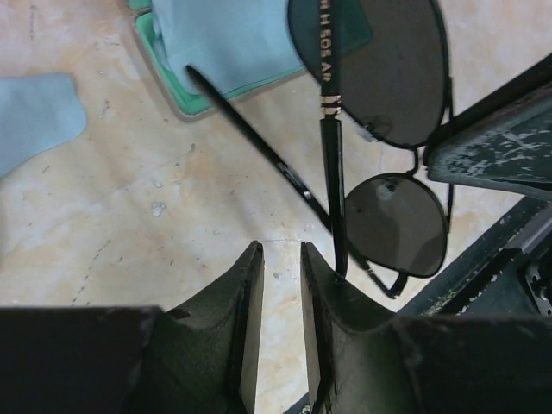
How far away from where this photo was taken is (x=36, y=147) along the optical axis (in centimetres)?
17.6

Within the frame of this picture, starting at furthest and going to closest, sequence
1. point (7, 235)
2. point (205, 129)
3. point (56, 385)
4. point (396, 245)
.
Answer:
point (205, 129), point (7, 235), point (396, 245), point (56, 385)

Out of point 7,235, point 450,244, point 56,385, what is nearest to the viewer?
point 56,385

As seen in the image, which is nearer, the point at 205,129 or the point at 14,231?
the point at 14,231

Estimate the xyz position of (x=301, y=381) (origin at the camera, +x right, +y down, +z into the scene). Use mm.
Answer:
(15, 124, 238)

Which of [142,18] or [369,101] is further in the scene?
[142,18]

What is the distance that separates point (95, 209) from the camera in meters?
0.191

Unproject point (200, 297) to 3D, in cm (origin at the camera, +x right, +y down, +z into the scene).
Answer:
(-2.1, 2.4, 8.8)

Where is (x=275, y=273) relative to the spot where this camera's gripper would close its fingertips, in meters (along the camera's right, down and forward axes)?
(-0.004, 0.027, 0.084)

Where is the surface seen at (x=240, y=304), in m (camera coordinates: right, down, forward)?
(-0.010, 0.024, 0.082)

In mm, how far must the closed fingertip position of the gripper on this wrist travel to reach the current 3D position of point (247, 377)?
73

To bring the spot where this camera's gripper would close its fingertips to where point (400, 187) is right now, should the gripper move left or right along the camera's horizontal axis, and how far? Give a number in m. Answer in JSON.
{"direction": "right", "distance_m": 0.045}

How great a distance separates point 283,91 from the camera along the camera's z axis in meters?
0.239

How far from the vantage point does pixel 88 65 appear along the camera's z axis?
0.192 metres

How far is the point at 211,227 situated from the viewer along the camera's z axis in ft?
0.711

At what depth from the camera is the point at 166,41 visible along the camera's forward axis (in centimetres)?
19.3

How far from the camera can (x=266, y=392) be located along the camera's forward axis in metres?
0.228

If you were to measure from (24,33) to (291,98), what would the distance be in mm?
160

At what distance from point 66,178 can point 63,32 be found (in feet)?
0.271

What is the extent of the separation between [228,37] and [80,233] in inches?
5.92

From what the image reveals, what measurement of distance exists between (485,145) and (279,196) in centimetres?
14.9

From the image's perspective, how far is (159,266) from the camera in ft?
0.668

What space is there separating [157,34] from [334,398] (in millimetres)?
204

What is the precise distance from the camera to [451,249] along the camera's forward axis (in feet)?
0.979

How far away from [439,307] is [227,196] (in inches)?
8.77

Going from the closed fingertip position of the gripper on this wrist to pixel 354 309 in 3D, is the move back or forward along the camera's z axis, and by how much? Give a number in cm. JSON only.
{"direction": "back", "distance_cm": 7.1}

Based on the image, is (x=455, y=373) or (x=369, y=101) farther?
(x=369, y=101)
